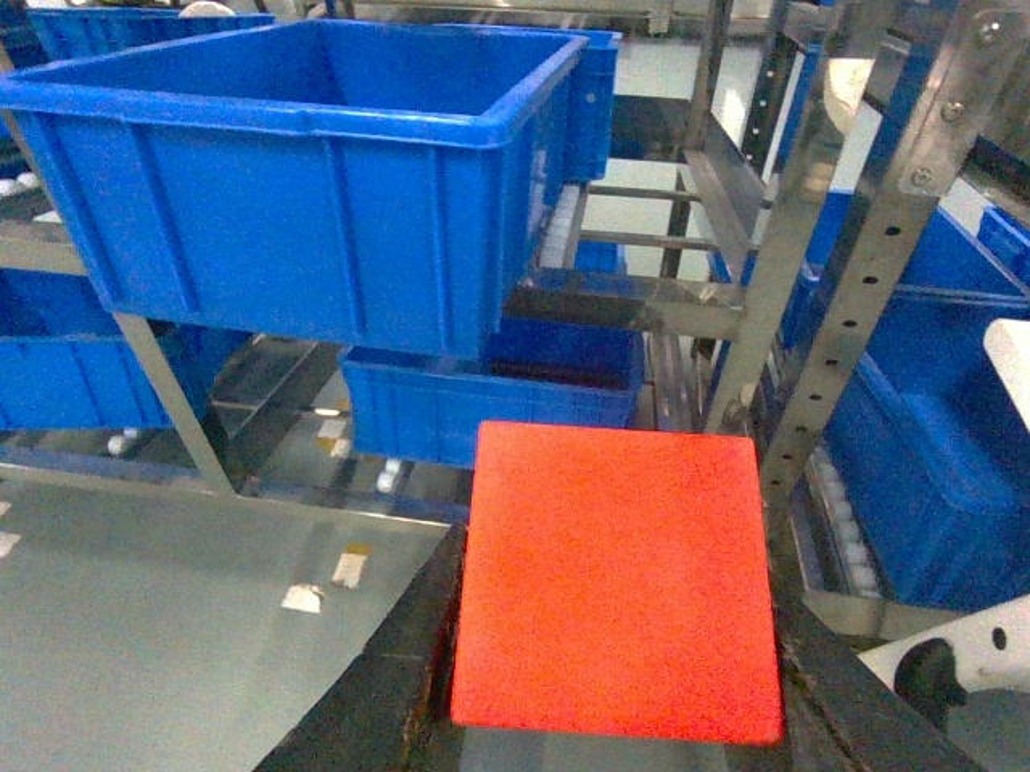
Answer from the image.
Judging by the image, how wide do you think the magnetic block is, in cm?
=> 3.6 cm.
